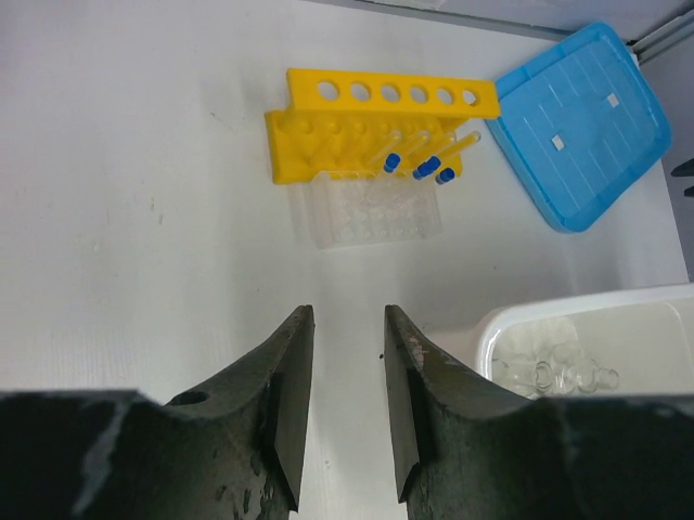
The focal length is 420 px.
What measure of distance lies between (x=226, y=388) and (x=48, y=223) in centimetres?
37.1

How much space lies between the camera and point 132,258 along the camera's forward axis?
0.38m

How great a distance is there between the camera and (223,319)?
1.313ft

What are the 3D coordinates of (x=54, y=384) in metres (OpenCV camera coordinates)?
(-0.245, 0.102, 0.342)

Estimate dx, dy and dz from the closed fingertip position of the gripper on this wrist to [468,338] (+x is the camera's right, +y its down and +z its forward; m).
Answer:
(0.092, 0.043, 0.179)

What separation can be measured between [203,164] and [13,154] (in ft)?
0.51

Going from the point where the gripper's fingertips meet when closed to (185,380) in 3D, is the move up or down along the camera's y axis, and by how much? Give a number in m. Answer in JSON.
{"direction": "down", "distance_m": 0.091}

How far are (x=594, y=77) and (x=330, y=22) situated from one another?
0.43m

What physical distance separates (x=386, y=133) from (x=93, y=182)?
302mm

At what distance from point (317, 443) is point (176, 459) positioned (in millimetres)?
407

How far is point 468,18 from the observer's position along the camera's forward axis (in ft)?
1.94

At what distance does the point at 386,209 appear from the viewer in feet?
1.53

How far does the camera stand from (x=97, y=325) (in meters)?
0.36

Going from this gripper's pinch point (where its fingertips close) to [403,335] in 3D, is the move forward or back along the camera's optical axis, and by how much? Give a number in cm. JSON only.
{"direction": "back", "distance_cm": 3.8}

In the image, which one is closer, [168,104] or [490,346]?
[490,346]

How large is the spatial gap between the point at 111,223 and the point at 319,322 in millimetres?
214

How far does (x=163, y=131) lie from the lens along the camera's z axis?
0.41m

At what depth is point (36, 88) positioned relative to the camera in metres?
0.37

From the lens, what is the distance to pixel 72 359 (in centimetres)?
34.9

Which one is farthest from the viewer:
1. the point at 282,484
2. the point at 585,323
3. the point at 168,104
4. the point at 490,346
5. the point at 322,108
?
the point at 585,323

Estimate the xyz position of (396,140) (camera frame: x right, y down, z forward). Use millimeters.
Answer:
(41, -114, 407)

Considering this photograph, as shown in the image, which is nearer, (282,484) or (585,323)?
(282,484)

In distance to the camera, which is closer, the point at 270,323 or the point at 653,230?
the point at 270,323

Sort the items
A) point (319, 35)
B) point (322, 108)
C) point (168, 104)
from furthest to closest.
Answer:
1. point (319, 35)
2. point (168, 104)
3. point (322, 108)

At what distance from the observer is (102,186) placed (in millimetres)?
379

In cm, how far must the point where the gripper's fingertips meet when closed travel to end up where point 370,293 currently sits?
31.3

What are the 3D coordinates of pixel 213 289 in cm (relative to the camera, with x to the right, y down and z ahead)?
(-13.3, 2.9, 40.1)
